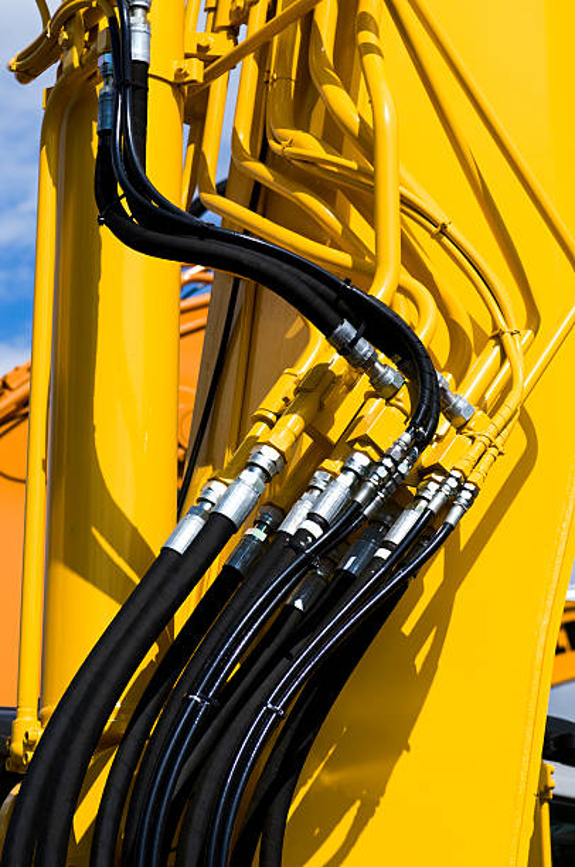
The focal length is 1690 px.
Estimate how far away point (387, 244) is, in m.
2.234
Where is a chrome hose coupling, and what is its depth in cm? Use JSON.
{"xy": [336, 493], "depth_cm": 213.9}
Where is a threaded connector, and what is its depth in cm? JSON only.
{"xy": [196, 517], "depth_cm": 213.3}
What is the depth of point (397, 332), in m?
2.129
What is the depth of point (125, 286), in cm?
236.9
